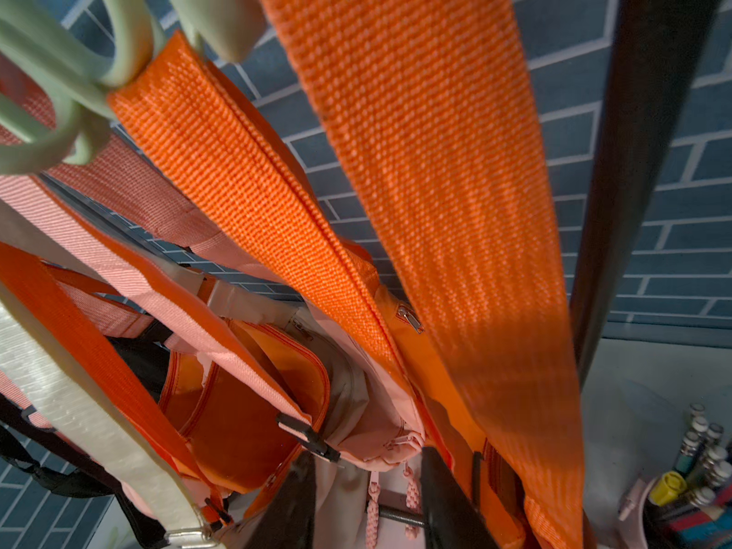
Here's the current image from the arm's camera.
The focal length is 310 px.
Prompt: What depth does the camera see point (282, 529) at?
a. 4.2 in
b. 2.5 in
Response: b

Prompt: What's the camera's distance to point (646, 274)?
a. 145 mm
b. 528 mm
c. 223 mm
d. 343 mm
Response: d

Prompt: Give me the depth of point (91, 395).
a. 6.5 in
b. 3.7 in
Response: a

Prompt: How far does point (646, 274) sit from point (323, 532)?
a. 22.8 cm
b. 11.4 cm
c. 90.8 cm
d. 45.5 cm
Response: d

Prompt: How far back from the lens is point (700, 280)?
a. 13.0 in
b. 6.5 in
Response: a

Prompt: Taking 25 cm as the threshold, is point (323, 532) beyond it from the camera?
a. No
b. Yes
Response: b

